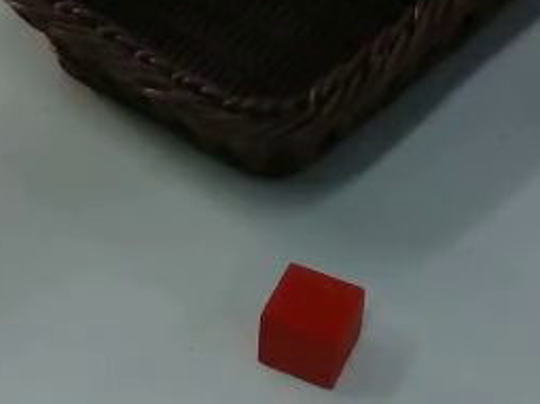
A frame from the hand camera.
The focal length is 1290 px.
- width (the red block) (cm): 3.4
